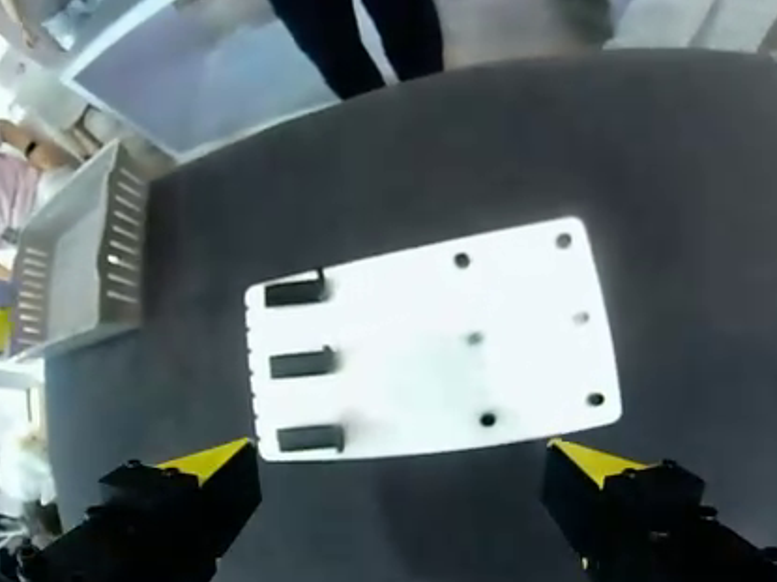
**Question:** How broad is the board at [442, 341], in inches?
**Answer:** I'd put it at 6.2 inches.

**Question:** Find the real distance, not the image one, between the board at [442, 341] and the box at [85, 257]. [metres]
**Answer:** It comes to 0.557 metres.

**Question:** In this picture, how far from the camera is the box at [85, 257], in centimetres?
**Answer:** Close to 44.1 centimetres.

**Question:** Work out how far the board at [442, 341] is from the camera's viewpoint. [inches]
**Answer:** Roughly 11.6 inches.

